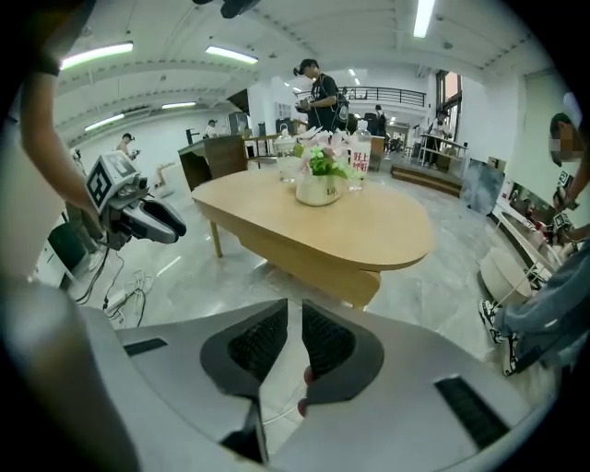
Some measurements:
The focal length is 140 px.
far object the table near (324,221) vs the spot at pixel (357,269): The table near (324,221)
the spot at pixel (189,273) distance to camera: 29 inches
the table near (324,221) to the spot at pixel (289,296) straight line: 18 inches
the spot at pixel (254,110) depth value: 135 inches
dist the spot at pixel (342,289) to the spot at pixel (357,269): 3 inches
